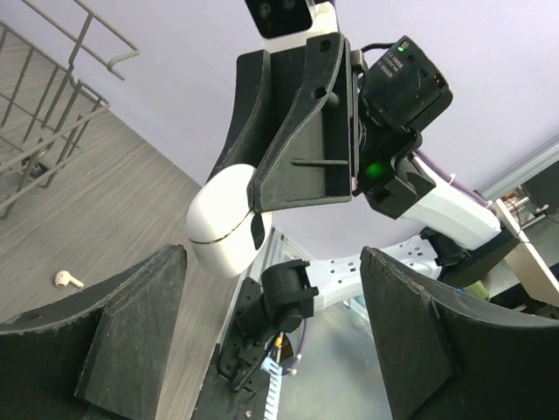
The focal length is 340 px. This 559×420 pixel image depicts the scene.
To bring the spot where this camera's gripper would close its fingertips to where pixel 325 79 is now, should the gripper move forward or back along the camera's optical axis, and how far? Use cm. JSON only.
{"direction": "forward", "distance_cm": 4.3}

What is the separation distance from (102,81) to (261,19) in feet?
1.94

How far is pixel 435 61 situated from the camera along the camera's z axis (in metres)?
0.60

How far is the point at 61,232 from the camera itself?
0.44 metres

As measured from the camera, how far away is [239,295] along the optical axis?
59.5 cm

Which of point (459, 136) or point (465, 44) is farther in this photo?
point (459, 136)

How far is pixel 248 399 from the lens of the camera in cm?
47.8

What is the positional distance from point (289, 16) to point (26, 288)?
0.39m

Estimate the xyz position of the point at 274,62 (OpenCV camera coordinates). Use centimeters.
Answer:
(-0.4, -9.9, 22.7)

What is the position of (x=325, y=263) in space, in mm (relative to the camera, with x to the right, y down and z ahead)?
(66, 76, 506)

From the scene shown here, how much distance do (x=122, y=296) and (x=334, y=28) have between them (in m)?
0.22

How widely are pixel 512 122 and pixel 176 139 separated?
0.66 m

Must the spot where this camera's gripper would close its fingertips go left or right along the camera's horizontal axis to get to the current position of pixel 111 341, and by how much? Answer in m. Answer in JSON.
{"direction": "left", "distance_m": 0.038}

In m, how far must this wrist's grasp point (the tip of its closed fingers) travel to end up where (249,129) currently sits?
0.08

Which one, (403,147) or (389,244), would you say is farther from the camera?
(389,244)

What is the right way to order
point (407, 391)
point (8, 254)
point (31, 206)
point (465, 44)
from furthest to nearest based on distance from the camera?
point (465, 44)
point (31, 206)
point (8, 254)
point (407, 391)

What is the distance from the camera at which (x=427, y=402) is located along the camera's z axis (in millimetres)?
84

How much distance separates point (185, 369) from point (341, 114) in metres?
0.39

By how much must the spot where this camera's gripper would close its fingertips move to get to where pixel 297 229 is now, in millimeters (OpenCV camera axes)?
(45, 25, 690)

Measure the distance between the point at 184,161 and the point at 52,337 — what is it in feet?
2.39

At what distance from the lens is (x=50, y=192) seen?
467 mm

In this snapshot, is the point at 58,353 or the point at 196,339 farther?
the point at 196,339

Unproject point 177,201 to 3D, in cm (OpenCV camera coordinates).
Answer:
(-19.3, -1.9, 64.6)

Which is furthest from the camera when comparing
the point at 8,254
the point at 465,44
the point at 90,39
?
the point at 90,39

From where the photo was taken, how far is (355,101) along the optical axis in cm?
22.1

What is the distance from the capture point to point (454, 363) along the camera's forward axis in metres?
0.07

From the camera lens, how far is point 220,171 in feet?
0.58
